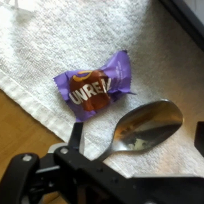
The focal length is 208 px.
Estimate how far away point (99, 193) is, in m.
0.083
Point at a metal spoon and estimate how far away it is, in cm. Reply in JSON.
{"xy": [146, 127], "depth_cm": 17.1}
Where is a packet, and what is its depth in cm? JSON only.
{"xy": [95, 88], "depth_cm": 16.3}
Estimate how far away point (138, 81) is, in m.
0.184
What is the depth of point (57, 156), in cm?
11.1
